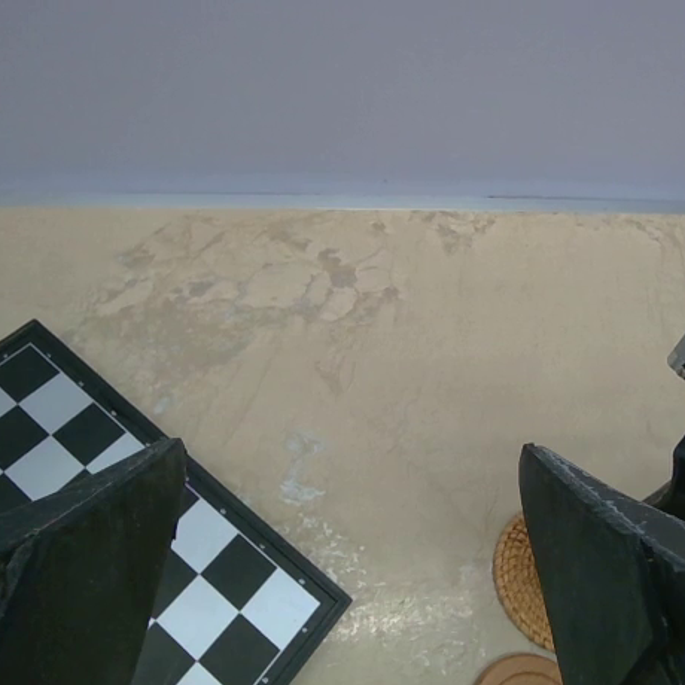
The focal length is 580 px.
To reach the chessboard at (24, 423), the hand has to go left.
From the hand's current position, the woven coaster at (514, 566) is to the right.
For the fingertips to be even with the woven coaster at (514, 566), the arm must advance 8.8cm.
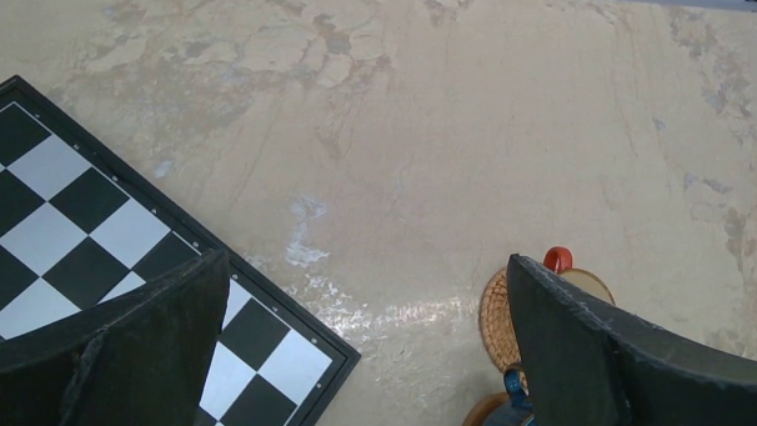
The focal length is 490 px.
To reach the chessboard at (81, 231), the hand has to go left.
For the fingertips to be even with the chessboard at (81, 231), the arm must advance 10.9cm.
